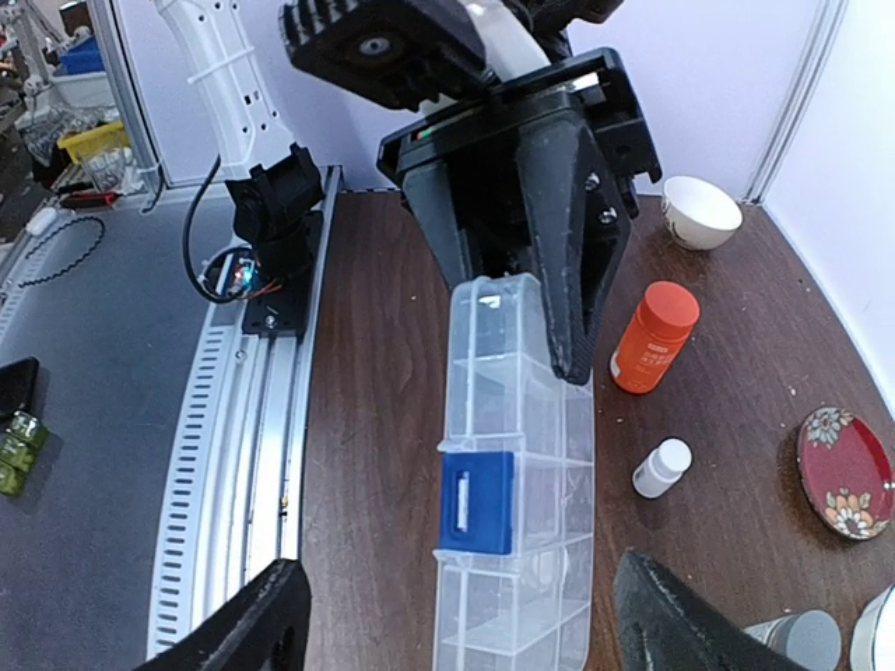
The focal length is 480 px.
Along the image's vertical axis, the small white bottle located at (669,460) is displaced from the orange bottle located at (666,315) in this direction: down.
In the image, the sideways direction away from the orange bottle located at (666,315) for the gripper is left.
For the small white bottle located at (669,460) to get to the organizer located at (513,555), it must be dragged across the image to the left.
